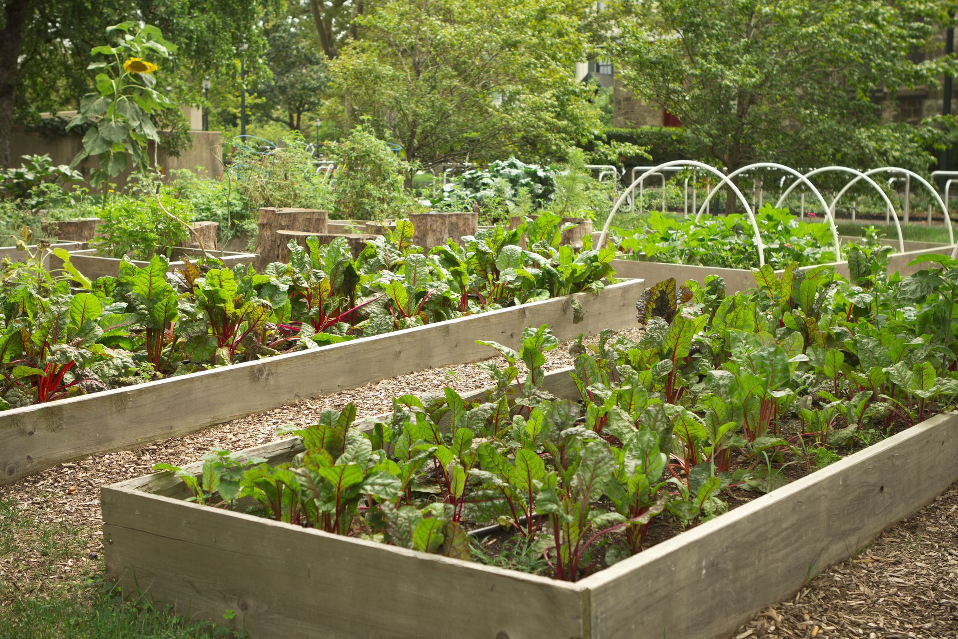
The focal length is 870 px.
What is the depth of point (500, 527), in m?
2.428
